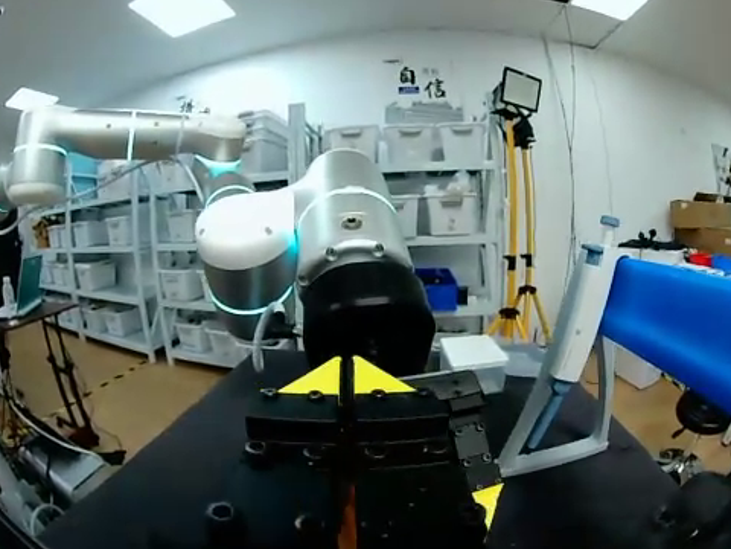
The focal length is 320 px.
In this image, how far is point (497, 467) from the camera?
14.4cm

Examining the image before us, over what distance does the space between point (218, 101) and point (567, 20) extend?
3.060 metres

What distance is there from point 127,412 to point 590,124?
3.987m

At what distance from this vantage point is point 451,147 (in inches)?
66.72

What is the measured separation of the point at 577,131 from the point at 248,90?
279.9 centimetres

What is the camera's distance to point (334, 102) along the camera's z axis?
7.262 feet

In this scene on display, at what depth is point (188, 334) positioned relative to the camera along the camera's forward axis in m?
2.149

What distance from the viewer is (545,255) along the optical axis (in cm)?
220.8

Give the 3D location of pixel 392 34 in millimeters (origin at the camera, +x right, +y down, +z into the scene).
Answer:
(243, -1919, 2063)

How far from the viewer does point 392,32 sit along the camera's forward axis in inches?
81.10

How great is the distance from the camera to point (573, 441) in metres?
0.337

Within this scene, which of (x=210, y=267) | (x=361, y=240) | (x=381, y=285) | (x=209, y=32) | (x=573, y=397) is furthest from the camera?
(x=209, y=32)

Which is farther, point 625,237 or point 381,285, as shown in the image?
point 625,237

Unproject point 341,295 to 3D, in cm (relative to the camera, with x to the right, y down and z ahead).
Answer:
(-1.1, 0.9, 14.4)

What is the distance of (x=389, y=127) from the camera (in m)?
1.716

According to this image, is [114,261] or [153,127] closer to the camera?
[153,127]

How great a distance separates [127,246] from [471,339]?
2.513 meters

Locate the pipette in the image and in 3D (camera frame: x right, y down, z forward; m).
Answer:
(568, 331), at (0.175, 0.053, 0.234)
